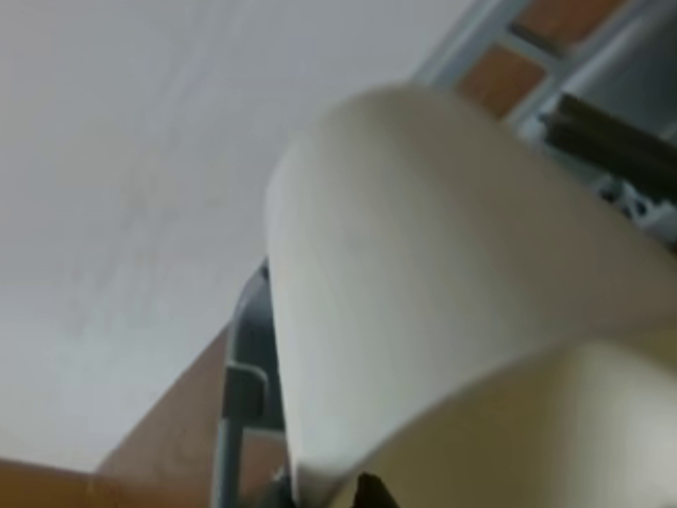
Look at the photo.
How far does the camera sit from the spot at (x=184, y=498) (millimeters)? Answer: That's 674 mm.
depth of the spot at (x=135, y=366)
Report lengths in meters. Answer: It's about 0.804 m away.
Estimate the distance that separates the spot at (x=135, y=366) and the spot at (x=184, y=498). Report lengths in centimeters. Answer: Roughly 19.7 cm.
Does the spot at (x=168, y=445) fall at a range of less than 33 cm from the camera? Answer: no
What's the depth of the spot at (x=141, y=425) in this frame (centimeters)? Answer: The spot at (x=141, y=425) sits about 96.3 cm away.
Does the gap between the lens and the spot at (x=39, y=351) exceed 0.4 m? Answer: yes
